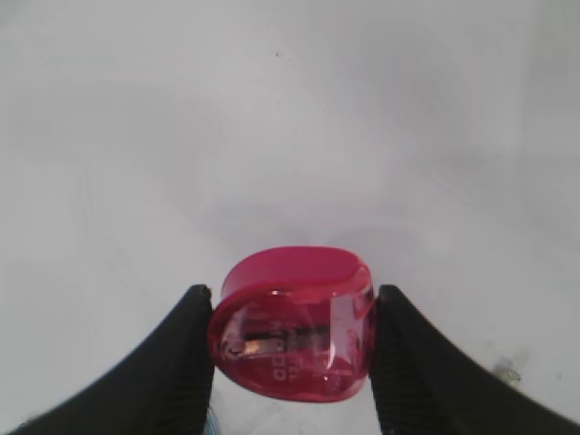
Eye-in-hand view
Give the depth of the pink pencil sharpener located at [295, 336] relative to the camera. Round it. 11 cm
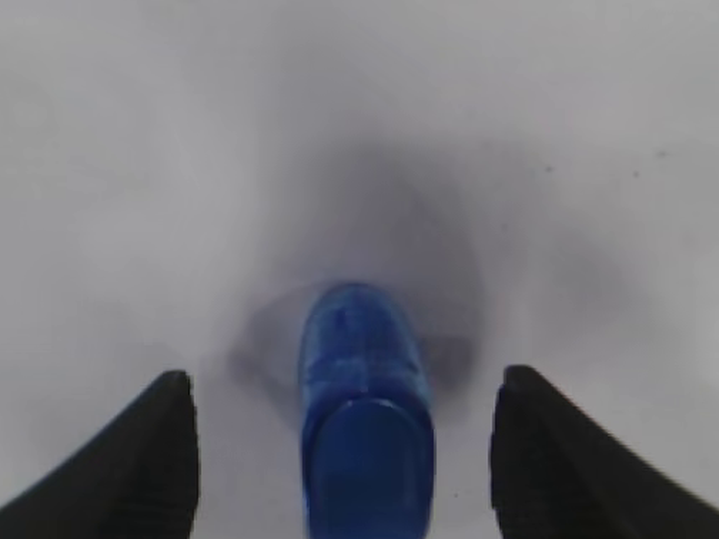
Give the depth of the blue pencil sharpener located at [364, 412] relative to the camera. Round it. 10 cm
